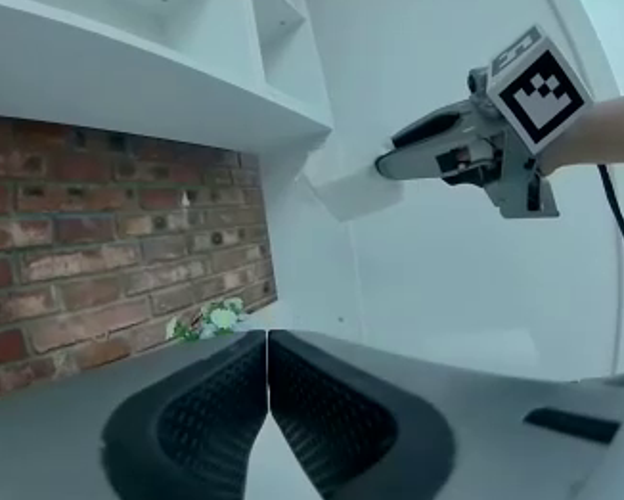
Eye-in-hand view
How far does the camera sit from the spot at x=209, y=22?
[1] 417 mm [2] 911 mm

1

Compute the depth of the spot at x=332, y=410 in camera coordinates.
[1] 41 mm [2] 84 mm

2

Compared to the spot at x=452, y=154, how much farther from the lens is the spot at x=23, y=250?
[1] 228 mm [2] 95 mm [3] 352 mm [4] 147 mm

2

Need depth of the spot at x=489, y=317 from the camera.
[1] 611 mm [2] 1039 mm [3] 1767 mm

1

How far from the camera would you say the spot at x=247, y=94 is?
[1] 671 mm [2] 1140 mm [3] 396 mm [4] 233 mm

3

The spot at x=238, y=430 is how far from the camera?
[1] 187 mm [2] 94 mm [3] 373 mm

2

If you measured straight from the spot at x=247, y=94 to the spot at x=489, y=317 with a ruler, what would you get?
[1] 661 mm [2] 1353 mm

1

